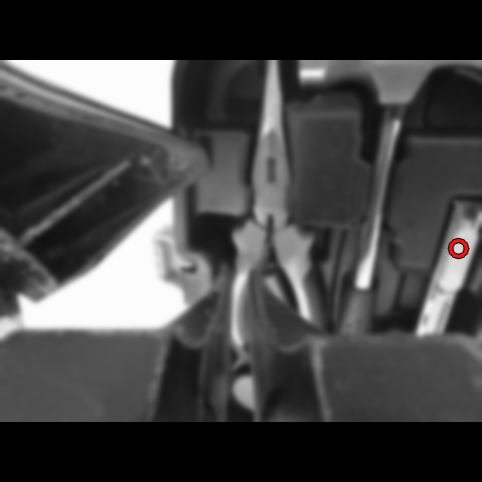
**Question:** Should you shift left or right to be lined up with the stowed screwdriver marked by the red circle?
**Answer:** right

